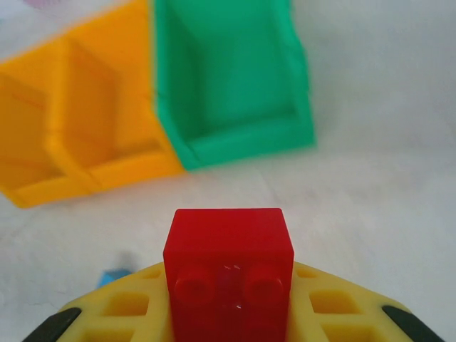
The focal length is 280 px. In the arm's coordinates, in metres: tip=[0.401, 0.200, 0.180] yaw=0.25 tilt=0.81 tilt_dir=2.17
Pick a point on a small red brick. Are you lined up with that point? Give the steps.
Small red brick: at (228, 273)
Where the gripper would land if lowered vertically: (295, 263)
Gap right in the image: about 0.010 m (as if seen from straight overhead; perspective puts the point's pixel left of the landing spot)
Gap up in the image: about 0.003 m
Image right, in the arm's axes = (cos(yaw), sin(yaw)) = (cos(0.25), sin(0.25)) = (0.969, 0.247)
Image up, in the arm's axes = (-sin(yaw), cos(yaw)) = (-0.247, 0.969)
Move = gap right * image right + gap up * image up = 0.010 * (0.969, 0.247) + 0.003 * (-0.247, 0.969) = (0.009, 0.005) m
New position = tip + move = (0.401, 0.200) + (0.009, 0.005) = (0.410, 0.205) m
Distance to move = sqrt(0.009^2 + 0.005^2) = 0.010 m
Lined up (within 0.02 m)? 0.010 < 0.02, so yes
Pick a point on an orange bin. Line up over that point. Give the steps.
Orange bin: at (107, 121)
Where the gripper would land if lowered vertically: (295, 263)
Gap right in the image: about -0.207 m
Gap up in the image: about 0.164 m
Image right, in the arm's axes = (cos(yaw), sin(yaw)) = (cos(0.25), sin(0.25)) = (0.969, 0.247)
Image up, in the arm's axes = (-sin(yaw), cos(yaw)) = (-0.247, 0.969)
Move = gap right * image right + gap up * image up = -0.207 * (0.969, 0.247) + 0.164 * (-0.247, 0.969) = (-0.241, 0.108) m
New position = tip + move = (0.401, 0.200) + (-0.241, 0.108) = (0.160, 0.308) m
Distance to move = sqrt((-0.241)^2 + 0.108^2) = 0.264 m
Lined up before the move (within 0.02 m)? 0.264 >= 0.02, so no
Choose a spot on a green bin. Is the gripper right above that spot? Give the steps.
Green bin: at (228, 78)
Where the gripper would land if lowered vertically: (295, 263)
Gap right in the image: about -0.055 m
Gap up in the image: about 0.193 m
Image right, in the arm's axes = (cos(yaw), sin(yaw)) = (cos(0.25), sin(0.25)) = (0.969, 0.247)
Image up, in the arm's axes = (-sin(yaw), cos(yaw)) = (-0.247, 0.969)
Move = gap right * image right + gap up * image up = -0.055 * (0.969, 0.247) + 0.193 * (-0.247, 0.969) = (-0.101, 0.173) m
New position = tip + move = (0.401, 0.200) + (-0.101, 0.173) = (0.300, 0.373) m
Distance to move = sqrt((-0.101)^2 + 0.173^2) = 0.200 m
Lined up (within 0.02 m)? 0.200 >= 0.02, so no
